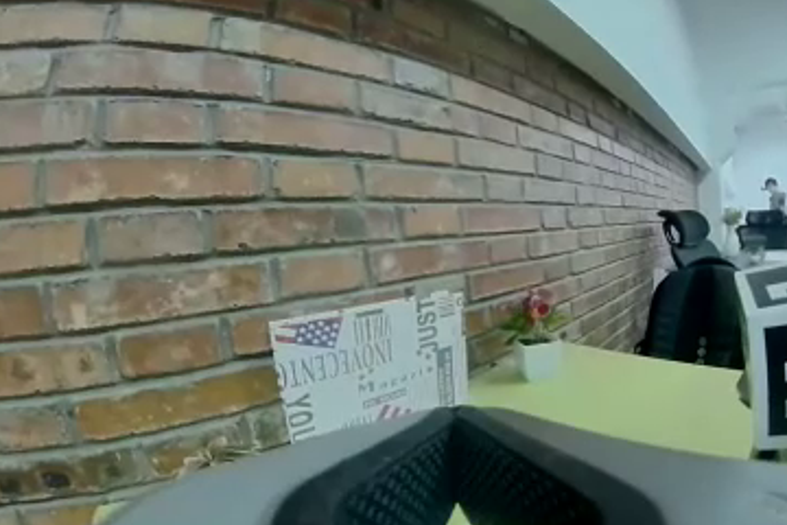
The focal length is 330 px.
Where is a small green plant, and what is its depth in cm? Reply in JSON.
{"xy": [538, 320], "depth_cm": 51.3}
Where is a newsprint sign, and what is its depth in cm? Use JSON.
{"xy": [374, 362], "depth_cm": 38.4}
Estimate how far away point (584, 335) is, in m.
0.857
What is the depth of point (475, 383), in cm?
53.3
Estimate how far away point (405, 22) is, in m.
0.472
